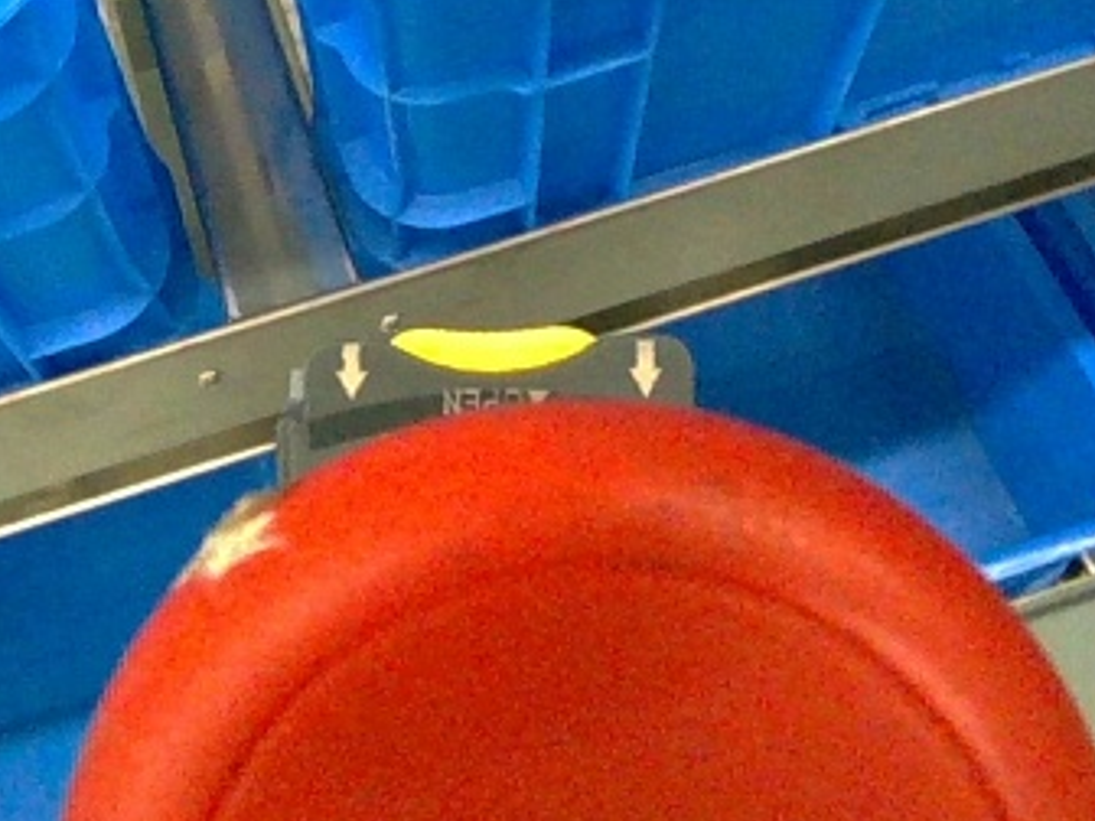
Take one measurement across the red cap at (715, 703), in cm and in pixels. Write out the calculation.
Actual size: about 5.1 cm
Opposite edges: (105, 703), (1070, 703)
Size in pixels = 1070 - 105 = 965 px
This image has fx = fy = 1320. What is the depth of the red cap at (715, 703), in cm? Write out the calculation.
Distance = focal length * actual size / size in pixels = 1320 * 5.1 / 965 = 7.0 cm
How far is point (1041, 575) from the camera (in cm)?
74.0
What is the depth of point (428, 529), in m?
0.070
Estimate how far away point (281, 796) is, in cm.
6.6
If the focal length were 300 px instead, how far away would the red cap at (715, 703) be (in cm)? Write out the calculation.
Distance = focal length * actual size / size in pixels = 300 * 5.1 / 965 = 1.6 cm
